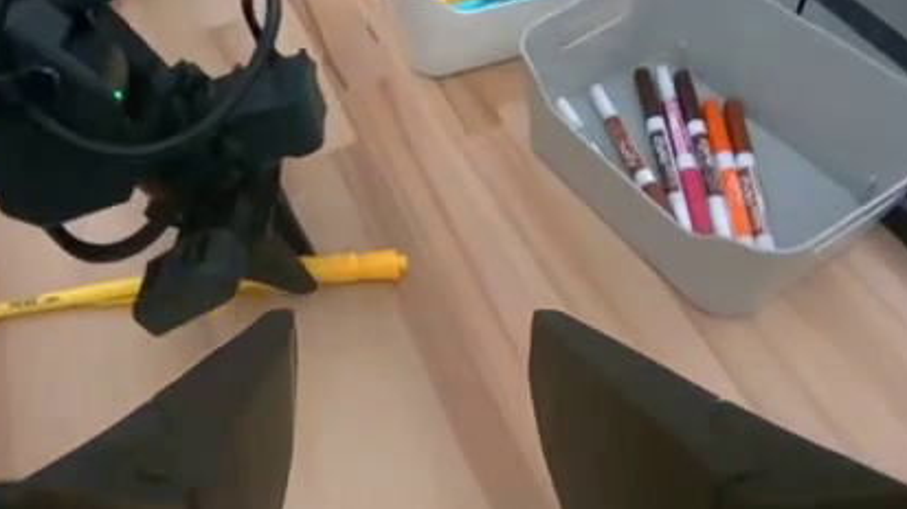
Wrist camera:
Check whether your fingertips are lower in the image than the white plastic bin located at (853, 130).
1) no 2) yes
2) yes
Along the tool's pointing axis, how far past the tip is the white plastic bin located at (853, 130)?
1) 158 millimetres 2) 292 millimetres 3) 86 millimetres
2) 292 millimetres
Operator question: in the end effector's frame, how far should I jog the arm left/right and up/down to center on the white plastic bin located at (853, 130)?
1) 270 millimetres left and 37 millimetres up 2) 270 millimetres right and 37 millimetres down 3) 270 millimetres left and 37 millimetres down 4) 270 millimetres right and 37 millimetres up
2) 270 millimetres right and 37 millimetres down
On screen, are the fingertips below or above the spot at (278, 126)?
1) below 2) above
1) below
